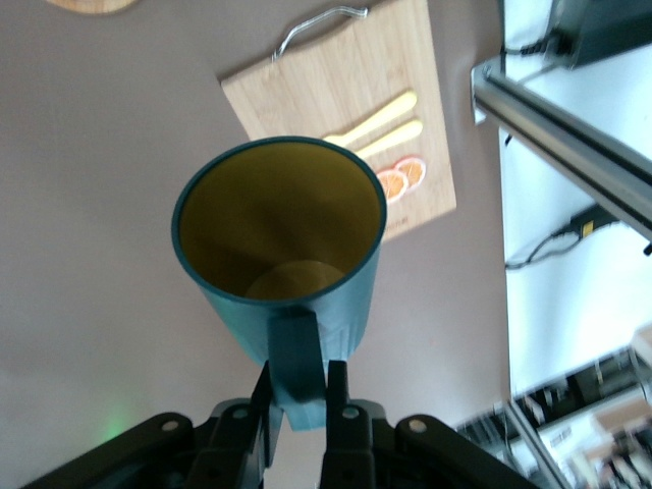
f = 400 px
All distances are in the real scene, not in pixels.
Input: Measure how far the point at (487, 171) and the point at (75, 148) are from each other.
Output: about 570 millimetres
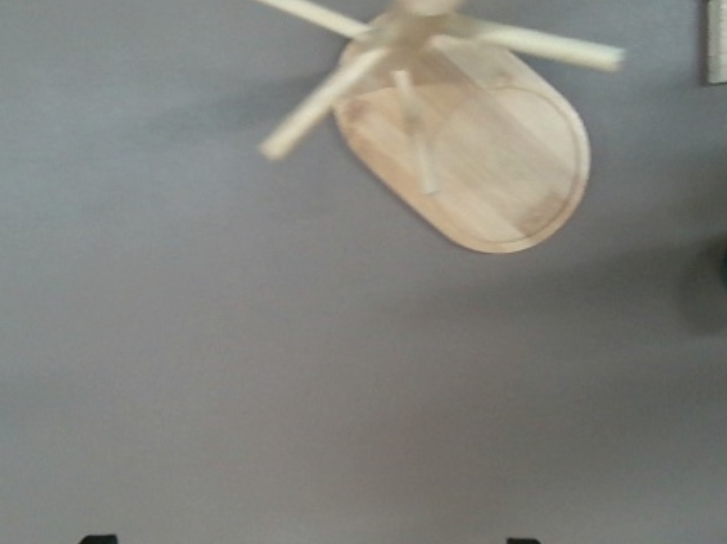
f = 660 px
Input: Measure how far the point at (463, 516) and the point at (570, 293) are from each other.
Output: about 228 millimetres
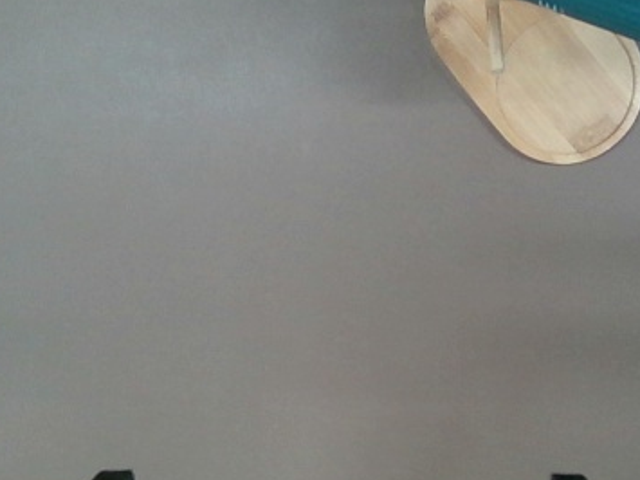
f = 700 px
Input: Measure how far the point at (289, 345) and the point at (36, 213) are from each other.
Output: about 269 millimetres
